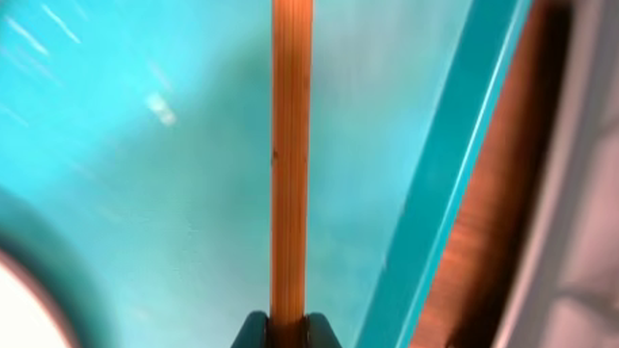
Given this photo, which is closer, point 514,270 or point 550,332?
point 550,332

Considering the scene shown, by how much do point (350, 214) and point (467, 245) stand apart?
0.055 meters

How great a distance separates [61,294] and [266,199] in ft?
0.332

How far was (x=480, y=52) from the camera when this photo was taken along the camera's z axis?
17.6 centimetres

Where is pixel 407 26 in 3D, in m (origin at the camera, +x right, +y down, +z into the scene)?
(0.039, -0.060, 0.180)

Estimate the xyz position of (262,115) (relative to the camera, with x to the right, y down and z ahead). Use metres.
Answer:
(-0.020, -0.024, 0.183)

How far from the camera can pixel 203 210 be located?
187 millimetres

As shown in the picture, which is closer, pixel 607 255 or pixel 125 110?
pixel 607 255

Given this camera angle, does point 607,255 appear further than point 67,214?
No

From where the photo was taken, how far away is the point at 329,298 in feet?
0.643

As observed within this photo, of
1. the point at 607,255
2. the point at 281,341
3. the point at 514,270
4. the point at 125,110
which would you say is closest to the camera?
the point at 281,341

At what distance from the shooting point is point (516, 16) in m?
0.169

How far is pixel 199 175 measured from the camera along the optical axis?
18.5 centimetres

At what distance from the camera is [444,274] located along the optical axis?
200mm

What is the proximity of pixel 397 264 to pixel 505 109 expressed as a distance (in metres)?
0.080

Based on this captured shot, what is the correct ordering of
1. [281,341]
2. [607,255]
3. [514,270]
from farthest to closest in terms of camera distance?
[514,270], [607,255], [281,341]

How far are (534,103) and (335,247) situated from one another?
0.339 ft

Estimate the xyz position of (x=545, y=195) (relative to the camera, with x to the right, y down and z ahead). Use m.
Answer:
(0.082, 0.008, 0.157)

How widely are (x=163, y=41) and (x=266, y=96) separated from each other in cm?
4.7

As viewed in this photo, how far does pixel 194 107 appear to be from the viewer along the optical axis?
0.181 metres

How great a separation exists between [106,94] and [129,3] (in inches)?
1.49

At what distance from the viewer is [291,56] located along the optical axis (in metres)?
0.072

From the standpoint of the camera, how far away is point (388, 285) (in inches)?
7.61
